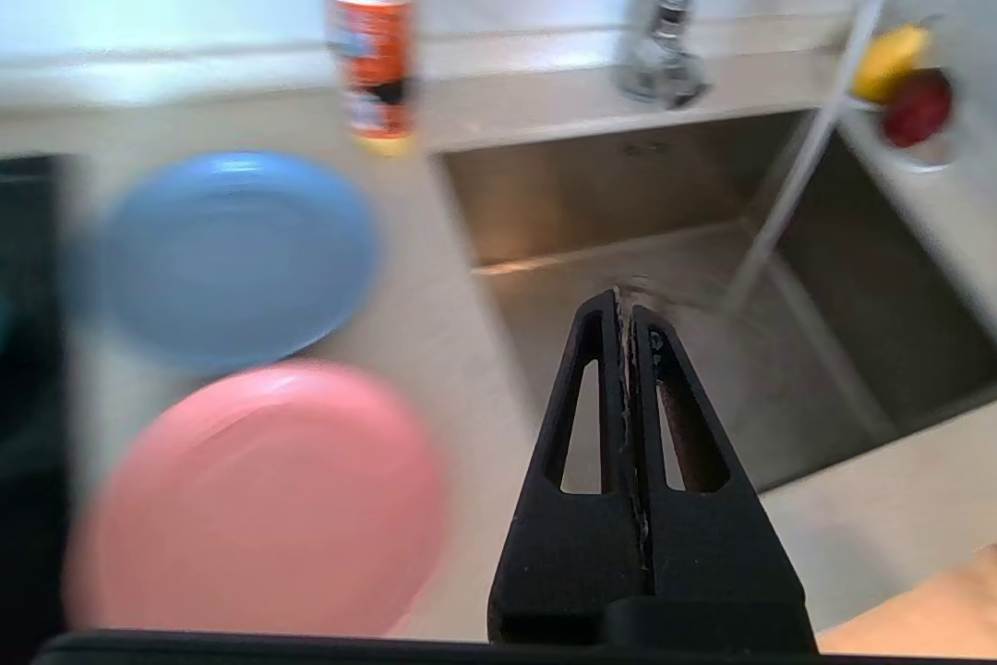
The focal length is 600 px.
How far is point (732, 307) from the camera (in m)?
0.84
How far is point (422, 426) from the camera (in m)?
0.43
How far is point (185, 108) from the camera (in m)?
0.56
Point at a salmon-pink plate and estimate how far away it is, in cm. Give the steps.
Pixel: (260, 527)
Endpoints: (100, 491), (444, 502)
Size in pixels = √((444 - 100)² + (502 - 491)²) = 344 px
Physical size ≈ 20.3 cm
Depth = focal length × physical size / size in pixels = 600 × 20.3 / 344 = 35.4 cm
